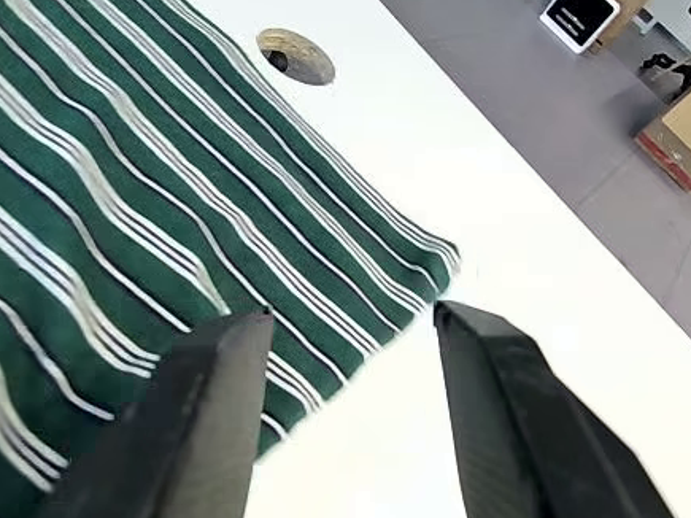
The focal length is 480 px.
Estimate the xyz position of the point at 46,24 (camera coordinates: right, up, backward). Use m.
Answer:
(-0.135, 0.106, -0.226)

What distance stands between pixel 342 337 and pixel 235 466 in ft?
0.416

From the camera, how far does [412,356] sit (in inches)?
8.37

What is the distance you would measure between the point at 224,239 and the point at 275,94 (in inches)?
4.25

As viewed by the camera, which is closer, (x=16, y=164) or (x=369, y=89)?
(x=16, y=164)

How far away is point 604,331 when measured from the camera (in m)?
0.277

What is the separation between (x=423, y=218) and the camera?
0.266 meters

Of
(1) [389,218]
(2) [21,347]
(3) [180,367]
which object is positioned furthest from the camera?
(1) [389,218]

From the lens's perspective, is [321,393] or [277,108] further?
[277,108]

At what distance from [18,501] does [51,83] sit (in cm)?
16.1

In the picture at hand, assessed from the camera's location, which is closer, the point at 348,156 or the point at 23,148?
the point at 23,148

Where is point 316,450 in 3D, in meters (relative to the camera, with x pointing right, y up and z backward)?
(-0.010, -0.069, -0.174)

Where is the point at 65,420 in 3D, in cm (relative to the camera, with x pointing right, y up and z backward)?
(-8.2, -4.8, -14.7)

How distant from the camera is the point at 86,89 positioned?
0.215 meters

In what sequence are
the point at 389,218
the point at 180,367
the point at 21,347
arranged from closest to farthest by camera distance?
the point at 180,367 → the point at 21,347 → the point at 389,218

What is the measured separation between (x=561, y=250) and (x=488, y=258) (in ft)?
0.216

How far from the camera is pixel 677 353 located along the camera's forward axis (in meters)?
0.294

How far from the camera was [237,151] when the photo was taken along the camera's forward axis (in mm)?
235

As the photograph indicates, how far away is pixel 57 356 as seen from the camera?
0.504 feet

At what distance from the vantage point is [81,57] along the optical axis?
0.737ft

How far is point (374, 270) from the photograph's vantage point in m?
0.230

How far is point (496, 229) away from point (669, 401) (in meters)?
0.138

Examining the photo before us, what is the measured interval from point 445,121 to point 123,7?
201 millimetres
